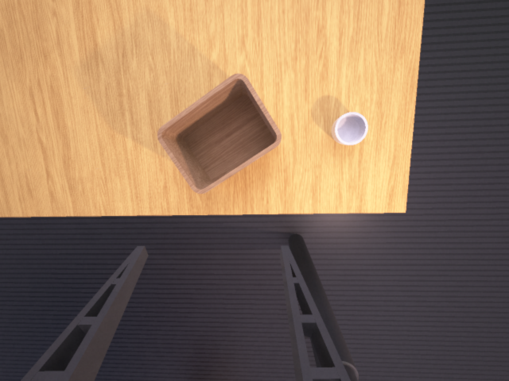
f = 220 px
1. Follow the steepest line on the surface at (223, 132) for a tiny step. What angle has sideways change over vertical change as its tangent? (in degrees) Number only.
90
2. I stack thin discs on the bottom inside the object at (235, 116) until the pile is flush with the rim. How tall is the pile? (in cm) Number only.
10.2
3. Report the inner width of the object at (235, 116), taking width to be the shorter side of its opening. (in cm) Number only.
11.1
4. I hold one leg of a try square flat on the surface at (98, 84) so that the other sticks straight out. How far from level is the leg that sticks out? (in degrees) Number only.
90
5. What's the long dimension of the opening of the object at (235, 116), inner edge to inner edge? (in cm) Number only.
15.5
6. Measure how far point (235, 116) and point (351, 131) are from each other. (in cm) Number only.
22.8
